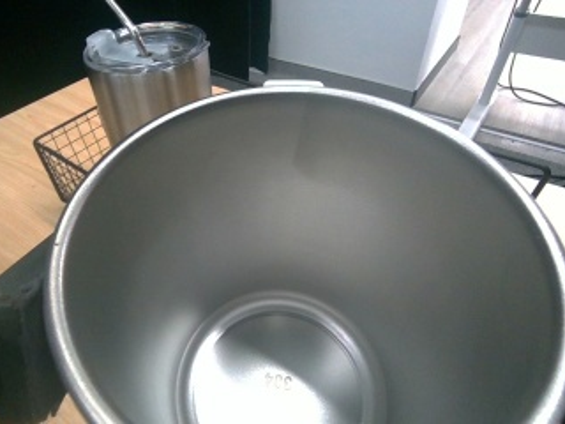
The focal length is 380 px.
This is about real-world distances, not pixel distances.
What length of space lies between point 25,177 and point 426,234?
45.9cm

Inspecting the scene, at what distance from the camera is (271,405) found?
0.100 m

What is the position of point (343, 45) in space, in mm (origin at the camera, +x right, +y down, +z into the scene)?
(274, -761, 1773)

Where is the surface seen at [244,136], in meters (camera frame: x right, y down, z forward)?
(-0.010, -0.019, 0.095)

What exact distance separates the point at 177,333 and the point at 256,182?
0.046 meters

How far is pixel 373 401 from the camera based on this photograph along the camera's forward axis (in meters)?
0.102

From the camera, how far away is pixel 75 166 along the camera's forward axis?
291 millimetres

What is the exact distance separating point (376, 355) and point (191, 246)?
0.192ft

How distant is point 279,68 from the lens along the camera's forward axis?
2.031m

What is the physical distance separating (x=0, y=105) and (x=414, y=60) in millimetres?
1511

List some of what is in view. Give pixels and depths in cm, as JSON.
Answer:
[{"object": "tumbler", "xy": [145, 75], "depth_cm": 24.0}, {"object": "cup", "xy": [309, 265], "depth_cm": 11.5}]

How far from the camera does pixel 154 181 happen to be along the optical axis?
87mm

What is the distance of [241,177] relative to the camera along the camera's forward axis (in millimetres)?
100

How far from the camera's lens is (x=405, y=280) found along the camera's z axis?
0.327ft

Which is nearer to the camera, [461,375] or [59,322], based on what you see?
[59,322]

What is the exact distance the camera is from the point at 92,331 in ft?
0.227

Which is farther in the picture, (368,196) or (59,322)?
(368,196)
